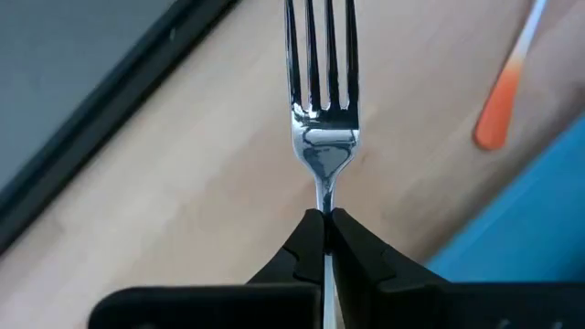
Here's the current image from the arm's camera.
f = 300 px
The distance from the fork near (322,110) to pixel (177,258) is 14.6 cm.
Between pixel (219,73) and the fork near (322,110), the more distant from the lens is pixel (219,73).
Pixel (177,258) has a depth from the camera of 19.2 cm.
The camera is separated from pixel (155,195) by 18.9 cm.
